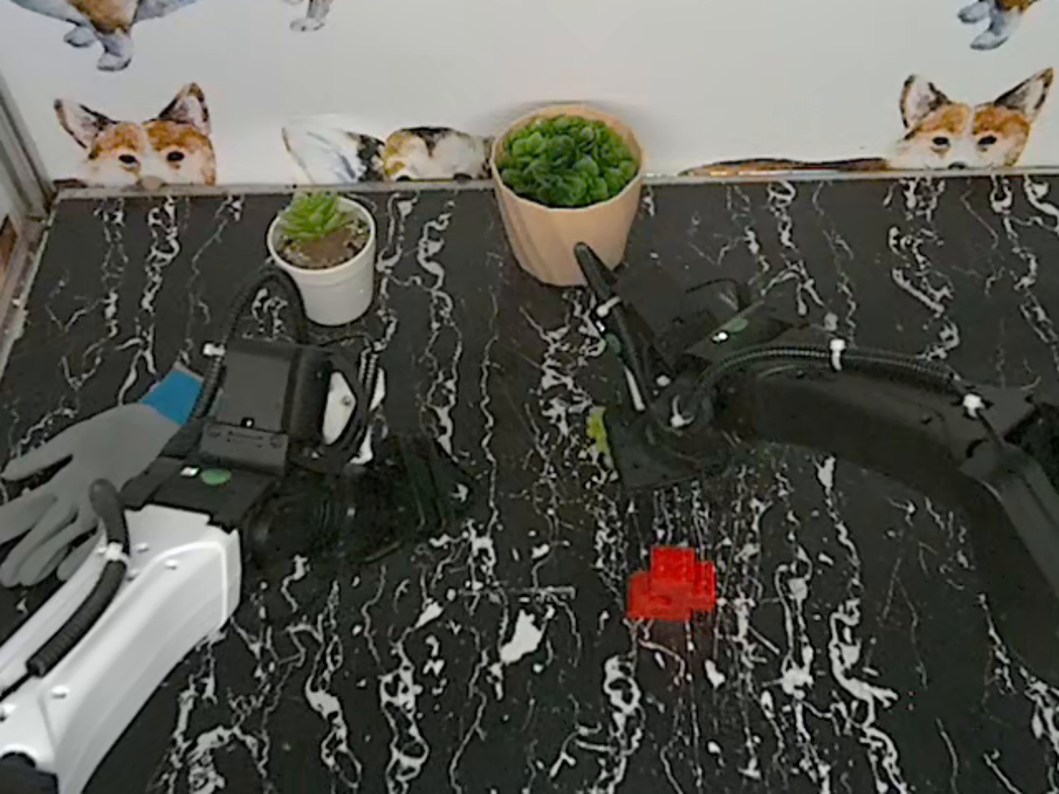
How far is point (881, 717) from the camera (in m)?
0.90
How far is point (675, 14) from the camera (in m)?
1.15
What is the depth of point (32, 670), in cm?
49.6
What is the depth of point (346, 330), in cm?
112.7
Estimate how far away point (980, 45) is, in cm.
118.0
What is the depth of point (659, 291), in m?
0.83
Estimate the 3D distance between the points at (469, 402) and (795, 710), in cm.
37.1
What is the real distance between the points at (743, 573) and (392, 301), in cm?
40.8
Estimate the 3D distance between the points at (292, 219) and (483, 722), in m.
0.46
